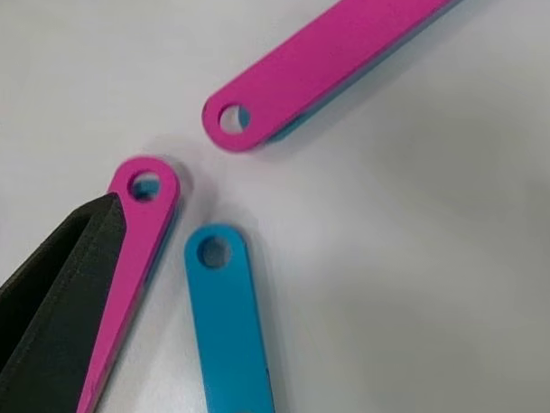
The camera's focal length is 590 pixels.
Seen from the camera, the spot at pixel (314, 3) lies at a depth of 7.6 inches.
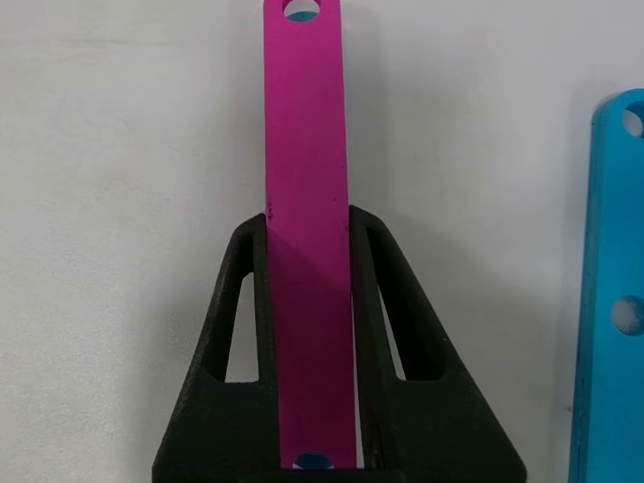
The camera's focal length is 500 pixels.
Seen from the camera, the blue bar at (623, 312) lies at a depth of 5.3 inches.
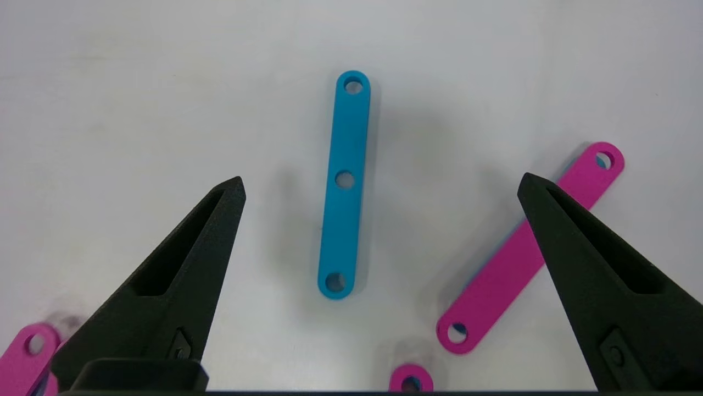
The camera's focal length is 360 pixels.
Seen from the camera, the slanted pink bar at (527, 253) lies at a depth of 6.6 inches.
